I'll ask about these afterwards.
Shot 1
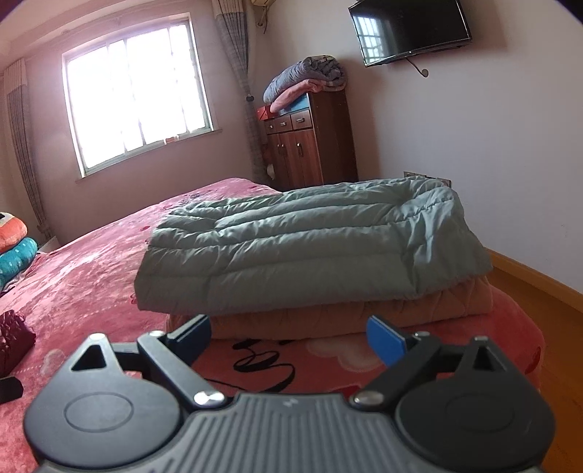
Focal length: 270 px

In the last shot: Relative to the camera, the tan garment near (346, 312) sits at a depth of 278 millimetres.
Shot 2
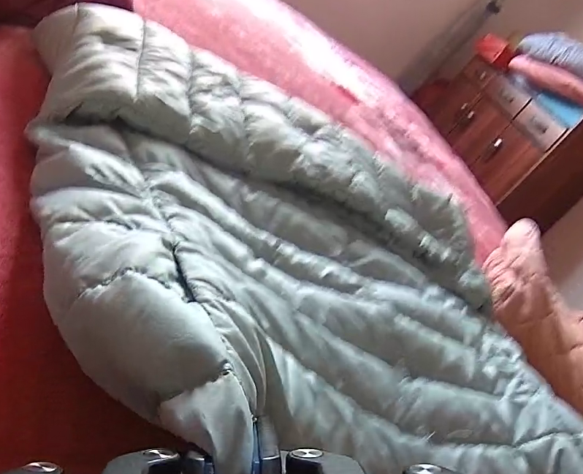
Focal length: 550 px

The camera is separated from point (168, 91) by 352 millimetres.
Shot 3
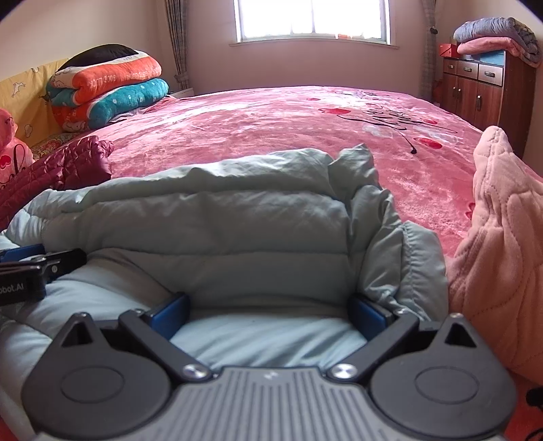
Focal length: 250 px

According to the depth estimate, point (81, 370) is 46 millimetres from the camera.
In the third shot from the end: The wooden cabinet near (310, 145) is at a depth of 1657 millimetres.
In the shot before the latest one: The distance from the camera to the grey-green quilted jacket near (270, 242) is 318 millimetres.
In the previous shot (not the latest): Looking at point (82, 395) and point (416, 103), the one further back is point (416, 103).
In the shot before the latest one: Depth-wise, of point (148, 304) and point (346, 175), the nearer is point (148, 304).
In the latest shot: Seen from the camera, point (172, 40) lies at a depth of 1596 millimetres.
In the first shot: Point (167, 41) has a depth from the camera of 1755 millimetres.
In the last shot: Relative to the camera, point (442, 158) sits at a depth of 319 millimetres.
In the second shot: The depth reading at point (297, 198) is 392 millimetres.
